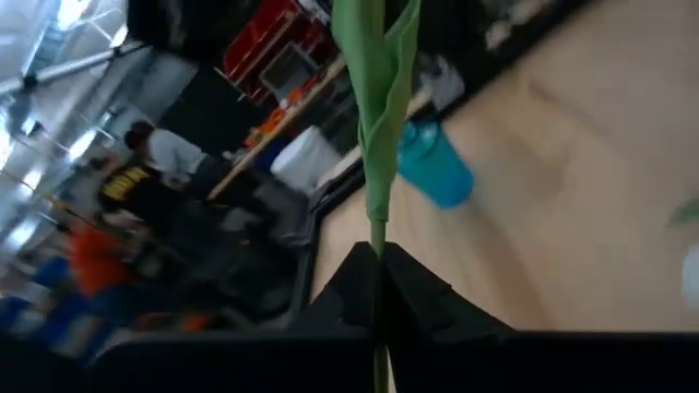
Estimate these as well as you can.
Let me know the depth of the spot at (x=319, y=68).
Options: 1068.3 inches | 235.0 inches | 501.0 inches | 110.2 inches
110.2 inches

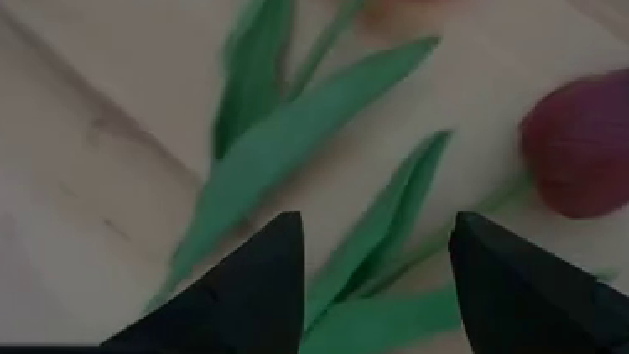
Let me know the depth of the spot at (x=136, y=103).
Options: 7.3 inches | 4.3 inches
7.3 inches

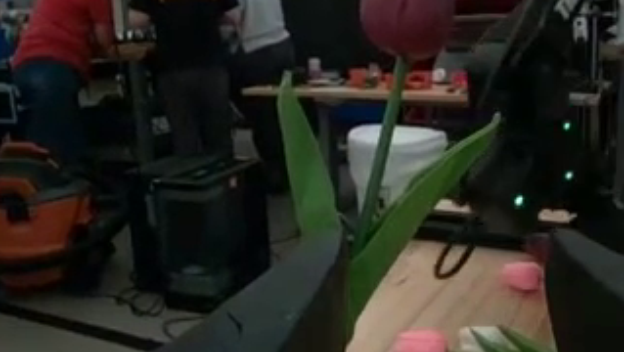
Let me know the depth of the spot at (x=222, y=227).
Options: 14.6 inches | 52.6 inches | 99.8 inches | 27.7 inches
99.8 inches

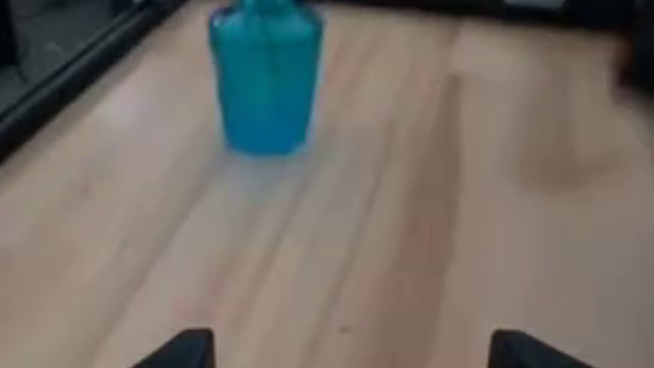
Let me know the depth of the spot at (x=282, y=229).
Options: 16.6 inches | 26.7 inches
16.6 inches

